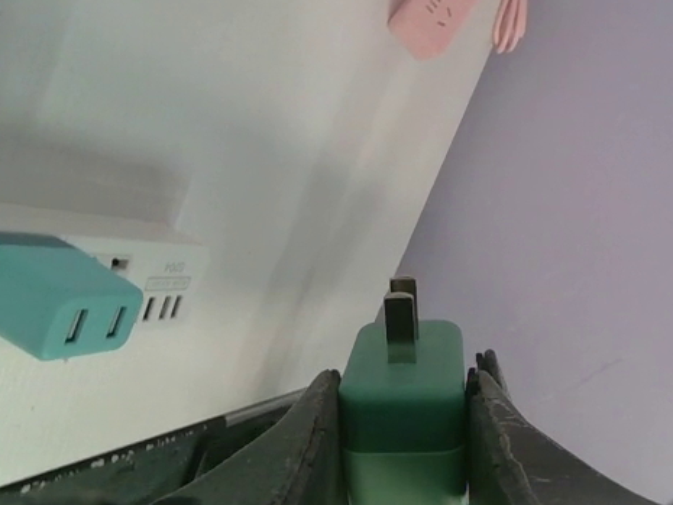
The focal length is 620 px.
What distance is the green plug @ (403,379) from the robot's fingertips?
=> It's 0.023 m.
